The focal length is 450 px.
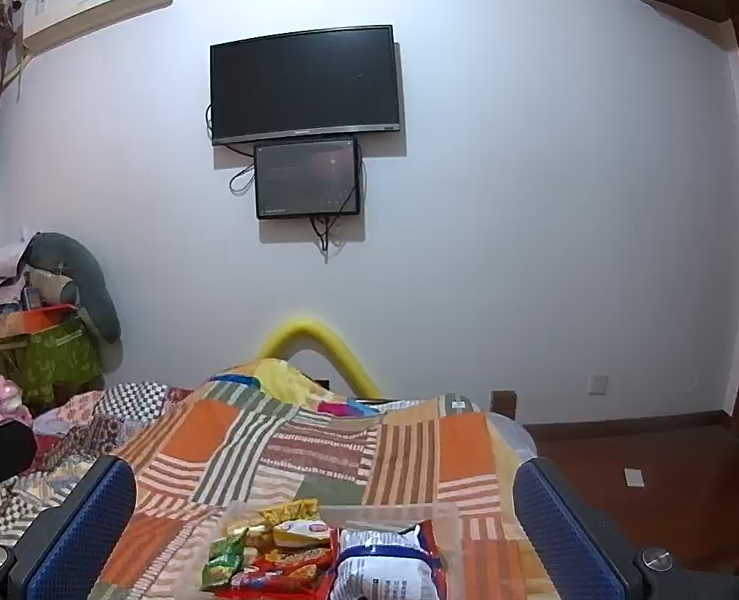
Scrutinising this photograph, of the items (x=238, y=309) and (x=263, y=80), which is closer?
(x=263, y=80)

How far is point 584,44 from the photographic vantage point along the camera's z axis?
1537 millimetres

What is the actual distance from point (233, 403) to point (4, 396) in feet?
2.314

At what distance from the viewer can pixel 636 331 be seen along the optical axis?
1.749 m

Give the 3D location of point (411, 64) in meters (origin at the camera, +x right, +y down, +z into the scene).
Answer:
(0.183, -0.924, 1.597)

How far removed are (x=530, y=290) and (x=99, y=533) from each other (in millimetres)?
1809

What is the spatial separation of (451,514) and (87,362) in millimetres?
1846

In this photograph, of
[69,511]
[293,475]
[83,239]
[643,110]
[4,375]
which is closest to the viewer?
[69,511]

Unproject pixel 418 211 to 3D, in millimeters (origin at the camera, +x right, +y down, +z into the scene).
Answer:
(188, -337, 1704)

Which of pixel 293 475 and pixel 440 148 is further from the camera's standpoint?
pixel 440 148

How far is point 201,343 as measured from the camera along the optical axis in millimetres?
1834

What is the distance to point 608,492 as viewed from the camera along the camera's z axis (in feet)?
4.638

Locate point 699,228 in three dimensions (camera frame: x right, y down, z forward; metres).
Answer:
(1.517, -0.357, 1.645)

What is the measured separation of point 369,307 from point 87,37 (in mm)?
1880

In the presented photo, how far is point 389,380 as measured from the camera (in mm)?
1833

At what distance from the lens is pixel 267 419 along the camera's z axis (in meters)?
0.911

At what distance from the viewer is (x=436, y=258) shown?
173.4cm

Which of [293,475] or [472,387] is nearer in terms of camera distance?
[293,475]

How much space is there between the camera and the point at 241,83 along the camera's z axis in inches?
61.60

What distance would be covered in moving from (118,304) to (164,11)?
4.513 feet

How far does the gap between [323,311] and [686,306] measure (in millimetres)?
1654

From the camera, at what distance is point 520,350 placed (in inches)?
70.42

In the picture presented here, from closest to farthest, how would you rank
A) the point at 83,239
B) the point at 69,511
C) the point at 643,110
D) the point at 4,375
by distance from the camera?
1. the point at 69,511
2. the point at 4,375
3. the point at 643,110
4. the point at 83,239
